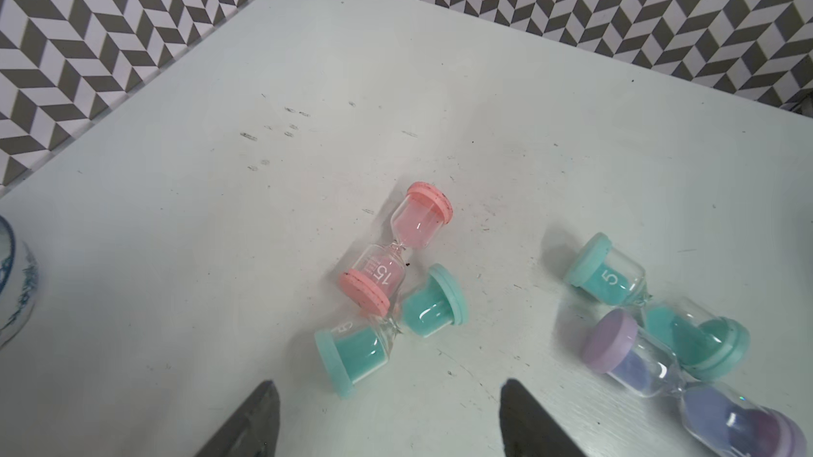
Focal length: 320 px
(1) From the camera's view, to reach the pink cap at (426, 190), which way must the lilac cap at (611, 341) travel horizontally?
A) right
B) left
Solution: B)
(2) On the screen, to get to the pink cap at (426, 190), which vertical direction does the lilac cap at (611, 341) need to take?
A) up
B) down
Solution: A)
